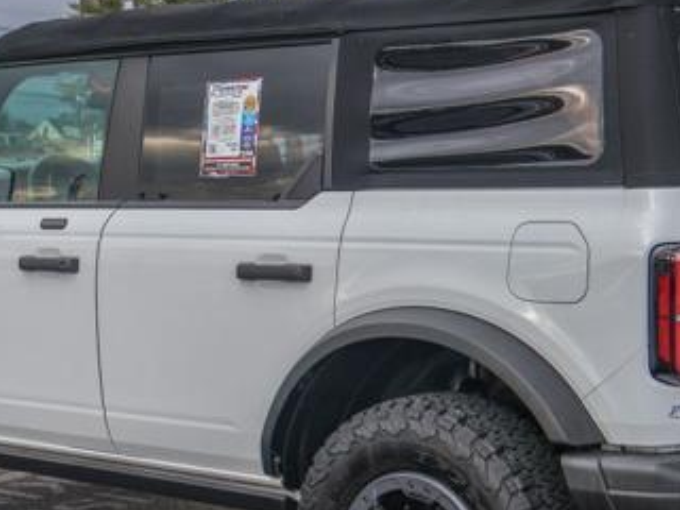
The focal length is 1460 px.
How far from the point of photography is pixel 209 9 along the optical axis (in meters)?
4.68

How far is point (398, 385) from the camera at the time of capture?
14.3 ft

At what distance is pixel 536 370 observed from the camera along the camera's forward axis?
373 cm

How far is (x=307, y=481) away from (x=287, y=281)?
1.91ft

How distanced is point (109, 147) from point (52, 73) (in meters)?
0.46

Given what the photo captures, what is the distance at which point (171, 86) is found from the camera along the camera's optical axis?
472 centimetres

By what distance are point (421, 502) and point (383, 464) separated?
0.15 m

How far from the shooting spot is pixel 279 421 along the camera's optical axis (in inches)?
169

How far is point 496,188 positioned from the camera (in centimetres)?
393

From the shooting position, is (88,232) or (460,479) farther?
(88,232)

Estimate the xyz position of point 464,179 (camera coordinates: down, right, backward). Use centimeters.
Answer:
(-21, 34, -401)

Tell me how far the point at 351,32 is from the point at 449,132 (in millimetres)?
464

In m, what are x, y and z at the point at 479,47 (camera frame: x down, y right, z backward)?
(-0.57, 0.38, -4.06)

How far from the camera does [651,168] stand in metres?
3.65

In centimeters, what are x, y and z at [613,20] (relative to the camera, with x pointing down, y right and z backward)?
(-61, 71, -382)

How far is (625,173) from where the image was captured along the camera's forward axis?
12.1 feet

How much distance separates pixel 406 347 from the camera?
4.14 m

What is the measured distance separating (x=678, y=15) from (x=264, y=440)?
5.51 ft

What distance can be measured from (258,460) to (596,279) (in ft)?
4.28

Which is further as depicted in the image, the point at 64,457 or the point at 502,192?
the point at 64,457

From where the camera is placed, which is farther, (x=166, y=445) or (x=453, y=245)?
(x=166, y=445)
